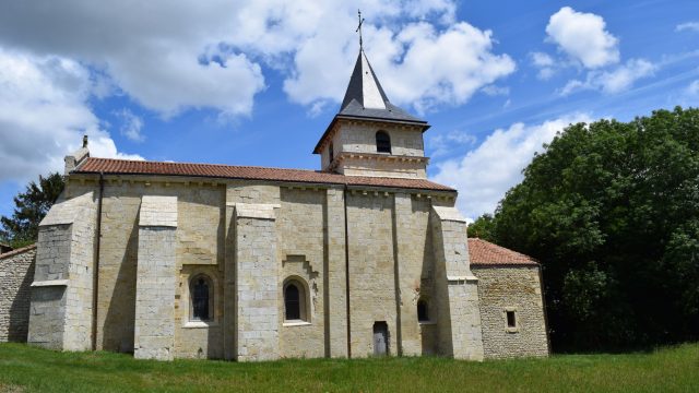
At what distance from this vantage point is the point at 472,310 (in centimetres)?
2127

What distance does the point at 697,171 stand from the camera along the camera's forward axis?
78.3 ft

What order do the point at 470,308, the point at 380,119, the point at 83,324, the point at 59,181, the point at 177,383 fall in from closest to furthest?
the point at 177,383
the point at 83,324
the point at 470,308
the point at 380,119
the point at 59,181

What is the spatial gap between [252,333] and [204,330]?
6.03ft

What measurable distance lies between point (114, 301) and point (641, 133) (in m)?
25.4

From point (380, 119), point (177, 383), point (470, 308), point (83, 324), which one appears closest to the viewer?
point (177, 383)

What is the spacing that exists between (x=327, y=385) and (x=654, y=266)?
18397mm

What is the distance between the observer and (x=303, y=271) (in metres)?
20.5

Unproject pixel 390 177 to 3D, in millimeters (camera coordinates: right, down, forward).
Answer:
(1995, -931, 25781)

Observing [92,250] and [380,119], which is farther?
[380,119]

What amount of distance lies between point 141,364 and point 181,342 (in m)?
2.79

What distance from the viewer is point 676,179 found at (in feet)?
79.8

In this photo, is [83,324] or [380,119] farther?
[380,119]

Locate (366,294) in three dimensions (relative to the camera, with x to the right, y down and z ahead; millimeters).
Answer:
(672, 3878, 21000)

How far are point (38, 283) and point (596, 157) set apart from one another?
2469 centimetres

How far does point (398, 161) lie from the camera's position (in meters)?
26.3

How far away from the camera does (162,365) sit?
15.7 m

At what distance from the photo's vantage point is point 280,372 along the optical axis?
15477 millimetres

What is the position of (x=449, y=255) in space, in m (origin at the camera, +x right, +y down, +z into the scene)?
(4.11, 2.45, 21.75)

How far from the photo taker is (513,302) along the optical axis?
2281 centimetres

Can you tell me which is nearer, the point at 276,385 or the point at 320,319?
the point at 276,385

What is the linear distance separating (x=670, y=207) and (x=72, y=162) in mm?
24954

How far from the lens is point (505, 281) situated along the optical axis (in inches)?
907
